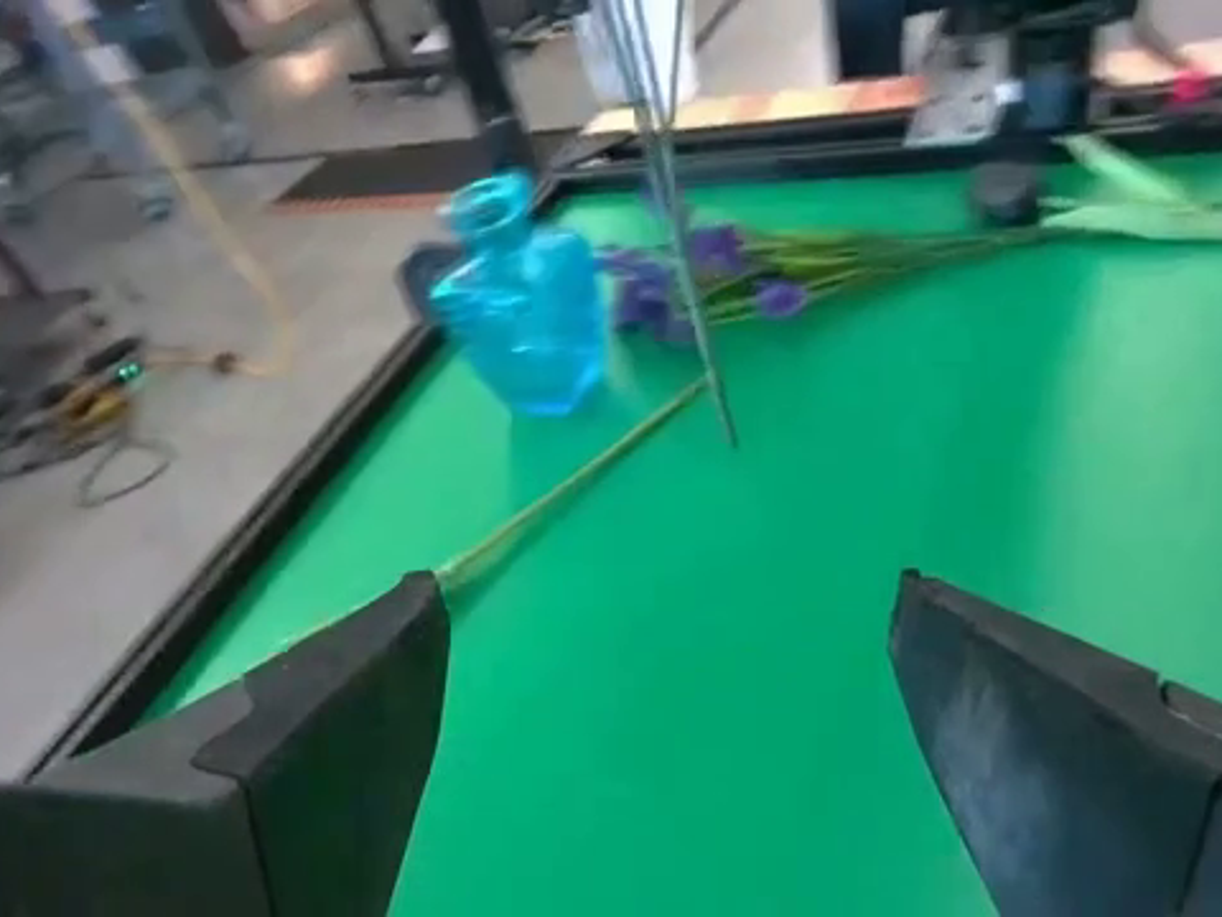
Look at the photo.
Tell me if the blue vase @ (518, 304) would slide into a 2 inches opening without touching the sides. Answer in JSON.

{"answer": false}

